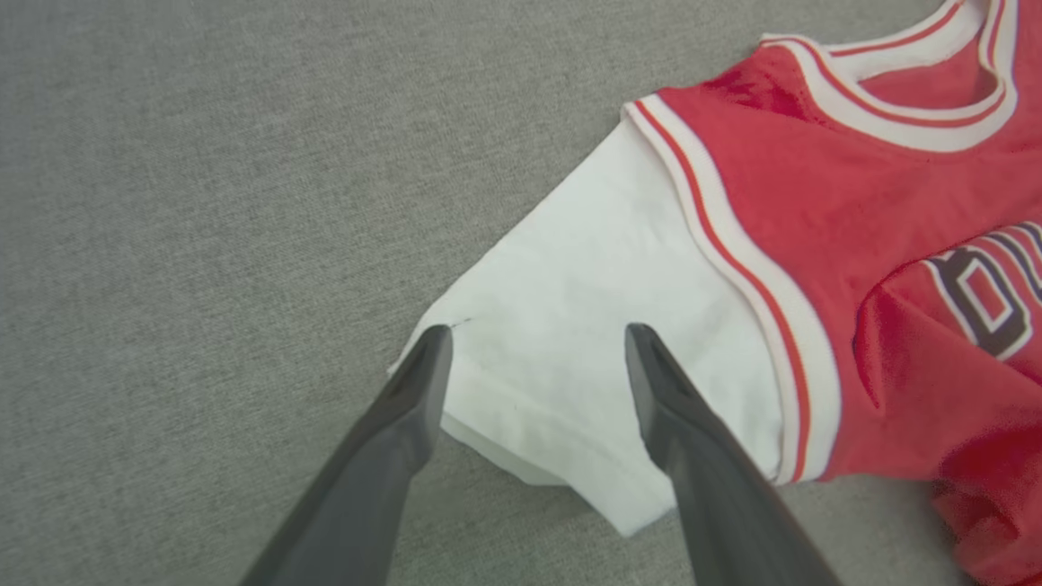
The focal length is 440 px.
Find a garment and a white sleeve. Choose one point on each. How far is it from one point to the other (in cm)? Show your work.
Garment: at (878, 163), depth ≈ 16.7 cm
White sleeve: at (595, 268), depth ≈ 15.1 cm
Offset across the image ≈ 12.3 cm
Depth offset = 16.7 − 15.1 = 1.6 cm
Total distance = √(offset across the image² + depth offset²) = √(12.3² + 1.6²) = 12.4 cm
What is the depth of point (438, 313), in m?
0.143
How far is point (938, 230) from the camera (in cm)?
15.5
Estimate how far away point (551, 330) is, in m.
0.145
